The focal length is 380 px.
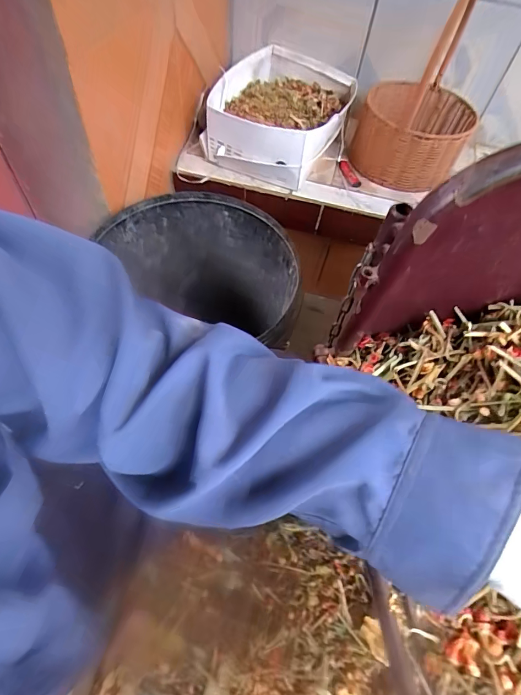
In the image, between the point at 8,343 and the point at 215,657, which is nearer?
the point at 8,343

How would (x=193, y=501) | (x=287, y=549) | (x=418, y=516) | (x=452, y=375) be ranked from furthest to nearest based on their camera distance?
(x=287, y=549), (x=452, y=375), (x=193, y=501), (x=418, y=516)

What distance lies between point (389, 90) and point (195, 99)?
39.6 centimetres

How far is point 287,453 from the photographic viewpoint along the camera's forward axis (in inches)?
9.52

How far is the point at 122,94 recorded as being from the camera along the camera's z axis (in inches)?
21.72

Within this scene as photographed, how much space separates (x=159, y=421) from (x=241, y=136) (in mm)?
608

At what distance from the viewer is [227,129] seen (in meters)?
0.68

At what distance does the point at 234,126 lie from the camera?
0.67m

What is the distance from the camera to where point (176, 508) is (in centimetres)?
26.9

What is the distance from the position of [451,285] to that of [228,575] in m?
0.55

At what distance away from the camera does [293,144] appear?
2.165ft

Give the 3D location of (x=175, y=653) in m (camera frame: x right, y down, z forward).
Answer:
(-0.124, 0.448, 0.555)

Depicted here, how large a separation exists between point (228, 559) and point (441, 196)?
60.7 centimetres

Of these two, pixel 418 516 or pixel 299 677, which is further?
pixel 299 677

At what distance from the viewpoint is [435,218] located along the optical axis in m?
0.24

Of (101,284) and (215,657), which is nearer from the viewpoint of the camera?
(101,284)

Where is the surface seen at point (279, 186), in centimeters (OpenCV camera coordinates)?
(3.7, -31.2, 73.5)

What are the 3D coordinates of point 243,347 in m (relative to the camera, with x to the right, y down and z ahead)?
(-0.013, 0.000, 0.278)

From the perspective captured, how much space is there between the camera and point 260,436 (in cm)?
22.9

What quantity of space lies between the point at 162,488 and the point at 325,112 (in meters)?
0.83

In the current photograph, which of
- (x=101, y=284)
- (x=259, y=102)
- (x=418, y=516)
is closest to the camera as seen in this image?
(x=418, y=516)

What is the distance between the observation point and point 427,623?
278mm

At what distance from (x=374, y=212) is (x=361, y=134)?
0.566ft
